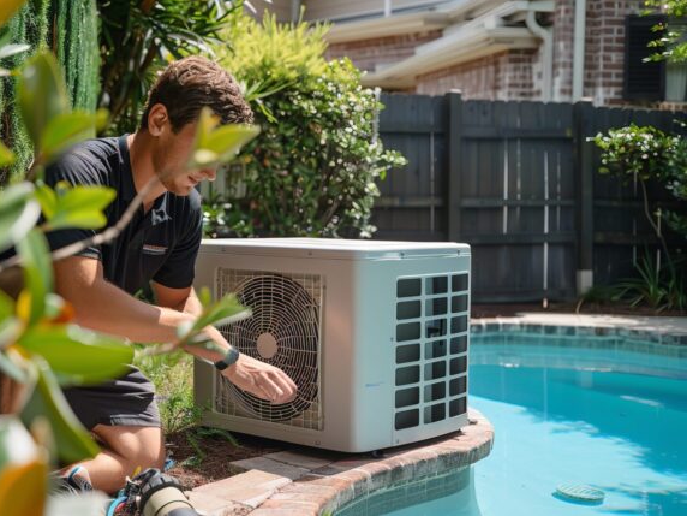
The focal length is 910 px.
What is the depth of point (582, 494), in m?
2.986
